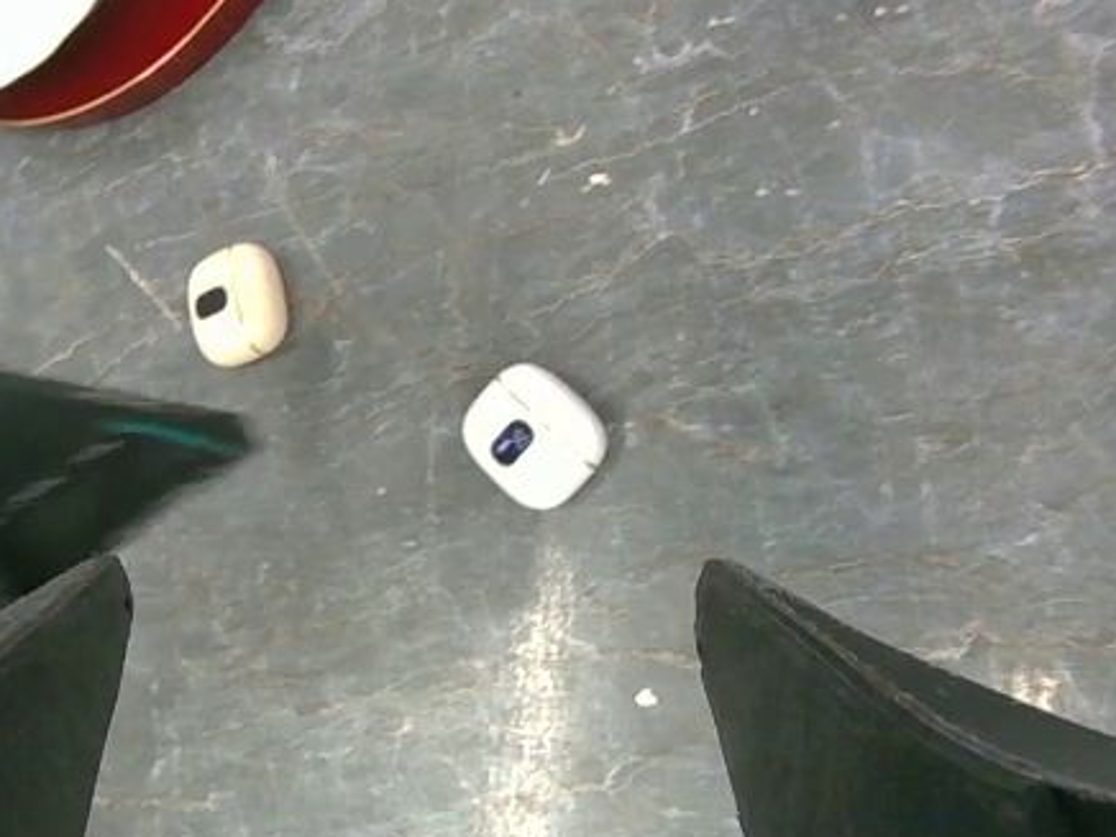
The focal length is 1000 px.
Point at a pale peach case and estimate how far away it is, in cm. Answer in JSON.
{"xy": [236, 303], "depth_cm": 44.0}
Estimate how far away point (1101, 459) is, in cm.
31.7
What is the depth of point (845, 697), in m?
0.097
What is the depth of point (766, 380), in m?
0.365
